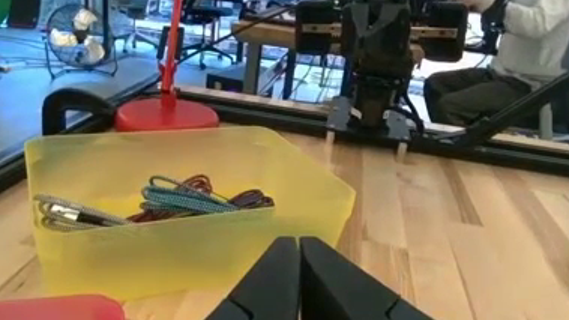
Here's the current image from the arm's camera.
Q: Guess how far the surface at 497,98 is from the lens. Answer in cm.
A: 207.1 cm
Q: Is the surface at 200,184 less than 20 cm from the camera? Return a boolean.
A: False
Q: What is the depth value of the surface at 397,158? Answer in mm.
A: 715 mm
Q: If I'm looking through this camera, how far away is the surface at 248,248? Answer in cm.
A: 38.5 cm
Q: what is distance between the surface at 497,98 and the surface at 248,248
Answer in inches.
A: 76.4 in
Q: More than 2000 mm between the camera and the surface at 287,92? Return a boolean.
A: True
